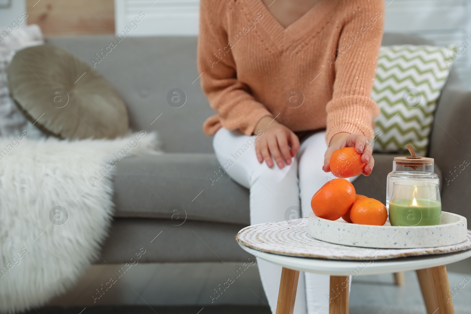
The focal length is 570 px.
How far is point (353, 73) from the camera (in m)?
1.254
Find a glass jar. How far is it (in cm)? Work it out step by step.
Position in the image: (411, 172)
Opposite edges: (386, 182), (434, 163)
Apparent size = √((434 − 386)² + (182 − 163)²) = 52 px
Actual size ≈ 8.9 cm
Depth = focal length × actual size ÷ apparent size = 570 × 8.9 ÷ 52 = 97.6 cm
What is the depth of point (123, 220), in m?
1.515
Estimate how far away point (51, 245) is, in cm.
141.0
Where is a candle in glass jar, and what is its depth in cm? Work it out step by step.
Position in the image: (414, 212)
Opposite edges: (389, 212), (441, 212)
Apparent size = 441 − 389 = 52 px
Actual size ≈ 8.5 cm
Depth = focal length × actual size ÷ apparent size = 570 × 8.5 ÷ 52 = 93.2 cm
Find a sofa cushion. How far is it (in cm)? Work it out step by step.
Position in the image: (200, 191)
Opposite edges: (116, 191), (441, 174)
Apparent size = √((441 − 116)² + (191 − 174)²) = 325 px
Actual size ≈ 85.3 cm
Depth = focal length × actual size ÷ apparent size = 570 × 85.3 ÷ 325 = 149.6 cm
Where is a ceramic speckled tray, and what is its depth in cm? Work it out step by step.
Position in the image: (391, 234)
Opposite edges: (309, 232), (467, 232)
Apparent size = 467 − 309 = 158 px
Actual size ≈ 25.4 cm
Depth = focal length × actual size ÷ apparent size = 570 × 25.4 ÷ 158 = 91.6 cm
